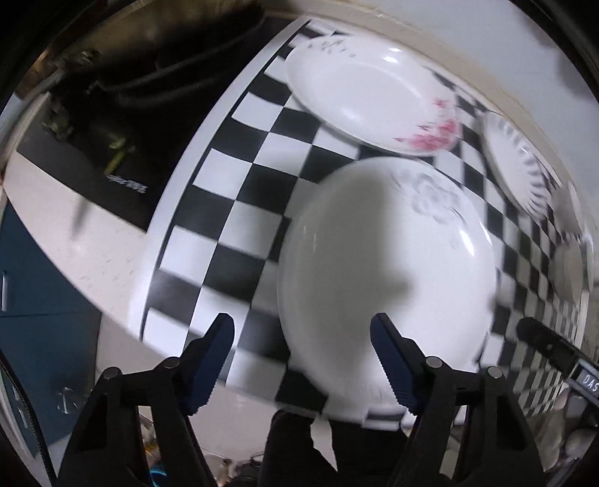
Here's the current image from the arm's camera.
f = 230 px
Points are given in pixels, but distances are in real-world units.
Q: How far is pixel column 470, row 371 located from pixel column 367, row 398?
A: Around 5.5 in, point to point.
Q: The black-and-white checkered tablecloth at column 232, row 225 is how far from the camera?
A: Maybe 7.5 in.
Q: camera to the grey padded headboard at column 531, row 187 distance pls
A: I can't see the grey padded headboard here.
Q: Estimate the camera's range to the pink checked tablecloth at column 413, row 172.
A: I don't see the pink checked tablecloth anywhere in the frame.
